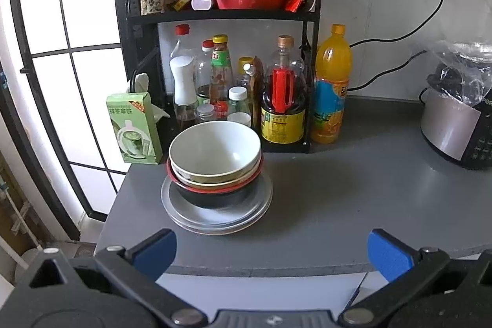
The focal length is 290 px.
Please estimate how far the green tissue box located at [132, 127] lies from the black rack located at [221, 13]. 30.5 cm
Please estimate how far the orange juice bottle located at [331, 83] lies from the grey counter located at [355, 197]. 25.6 cm
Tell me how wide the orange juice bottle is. 7.7 cm
